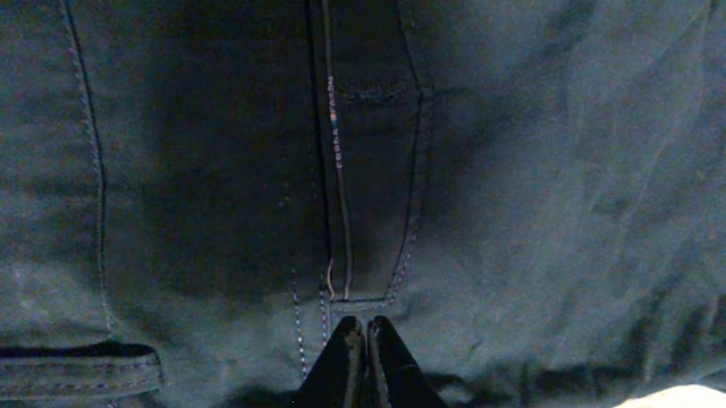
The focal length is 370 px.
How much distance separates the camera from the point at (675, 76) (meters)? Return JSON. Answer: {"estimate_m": 0.135}
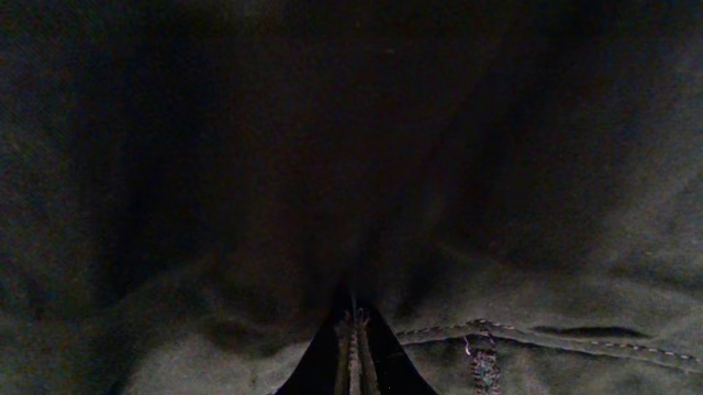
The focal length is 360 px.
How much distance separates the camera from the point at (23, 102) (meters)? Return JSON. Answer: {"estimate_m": 0.071}
